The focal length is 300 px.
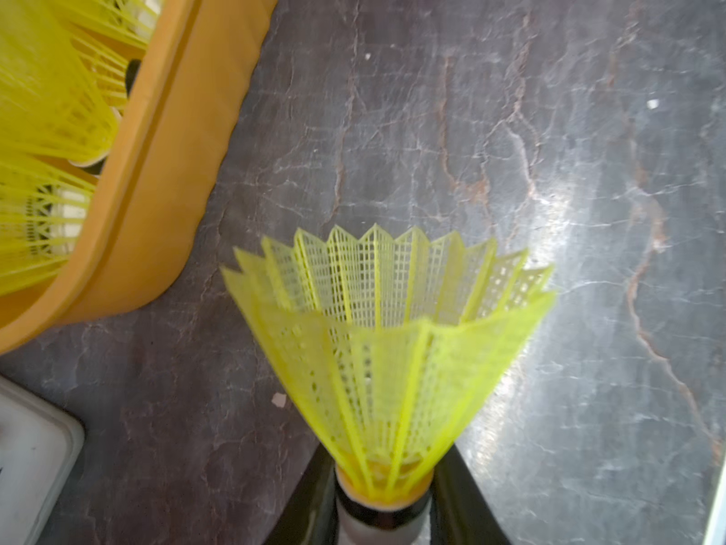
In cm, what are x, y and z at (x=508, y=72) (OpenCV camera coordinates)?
(7.6, -9.7, 15.2)

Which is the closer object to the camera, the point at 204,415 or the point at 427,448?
the point at 427,448

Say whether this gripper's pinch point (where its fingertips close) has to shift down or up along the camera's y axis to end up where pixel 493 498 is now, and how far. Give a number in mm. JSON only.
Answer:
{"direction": "down", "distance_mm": 53}

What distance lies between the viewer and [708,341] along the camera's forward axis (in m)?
0.14

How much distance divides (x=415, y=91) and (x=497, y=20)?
0.06m

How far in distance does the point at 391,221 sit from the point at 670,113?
15.2cm

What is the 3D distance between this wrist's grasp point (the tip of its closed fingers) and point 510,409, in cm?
8.3

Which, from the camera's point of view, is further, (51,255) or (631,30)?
(631,30)

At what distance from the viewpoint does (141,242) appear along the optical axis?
116 millimetres

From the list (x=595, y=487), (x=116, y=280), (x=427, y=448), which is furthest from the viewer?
(x=595, y=487)

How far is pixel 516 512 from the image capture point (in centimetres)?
14.3

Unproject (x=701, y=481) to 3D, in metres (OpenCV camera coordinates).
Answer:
(0.164, 0.094, 0.136)

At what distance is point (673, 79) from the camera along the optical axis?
14.5cm

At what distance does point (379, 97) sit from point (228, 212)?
0.312 feet

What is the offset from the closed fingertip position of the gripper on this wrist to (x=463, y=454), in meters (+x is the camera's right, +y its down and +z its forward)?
(0.042, 0.033, 0.051)

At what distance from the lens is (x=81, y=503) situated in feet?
0.53

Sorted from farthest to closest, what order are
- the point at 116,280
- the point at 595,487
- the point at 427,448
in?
the point at 595,487 > the point at 116,280 > the point at 427,448

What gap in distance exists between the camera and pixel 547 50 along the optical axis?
15.1cm

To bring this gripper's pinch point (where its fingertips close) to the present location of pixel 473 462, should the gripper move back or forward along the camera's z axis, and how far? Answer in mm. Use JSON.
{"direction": "forward", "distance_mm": 51}

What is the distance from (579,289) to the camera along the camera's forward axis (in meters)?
0.14

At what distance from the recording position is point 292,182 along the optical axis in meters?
0.16

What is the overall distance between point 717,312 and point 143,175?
0.25 m

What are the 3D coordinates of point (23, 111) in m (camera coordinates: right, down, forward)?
(-0.113, -0.051, 0.111)

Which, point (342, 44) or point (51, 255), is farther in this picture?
point (342, 44)

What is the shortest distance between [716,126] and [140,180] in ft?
0.85

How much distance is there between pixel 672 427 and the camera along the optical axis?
138 mm
